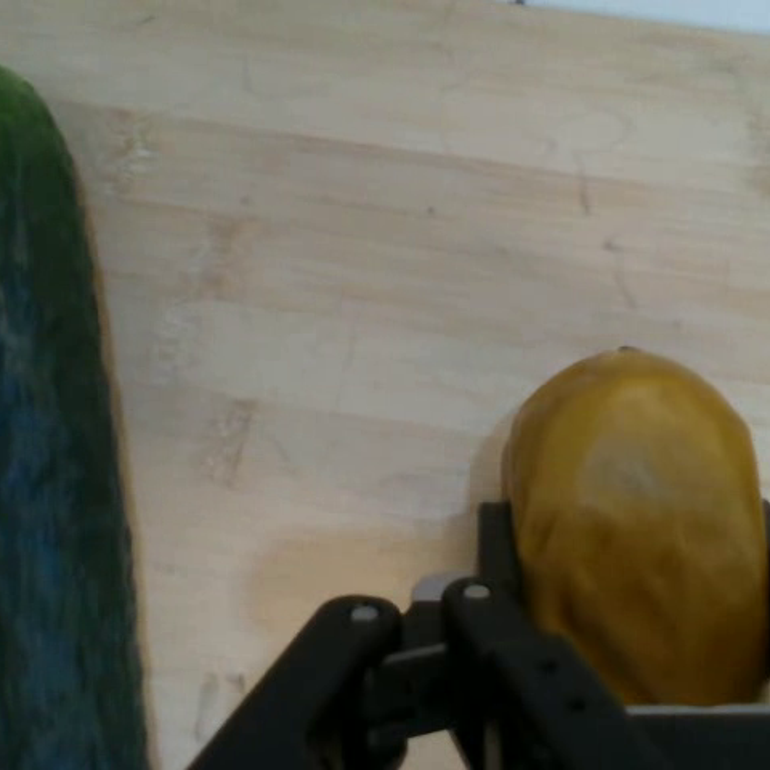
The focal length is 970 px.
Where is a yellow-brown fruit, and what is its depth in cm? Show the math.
Position in the image: (639, 522)
Endpoints: (515, 537), (763, 519)
Size in pixels = √((763 − 515)² + (537 − 519)²) = 249 px
Real size ≈ 3.9 cm
Distance from the camera = focal length × real size / size in pixels = 970 × 3.9 / 249 = 15.2 cm
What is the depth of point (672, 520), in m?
0.149
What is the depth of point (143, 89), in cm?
26.9
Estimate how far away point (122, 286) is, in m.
0.256
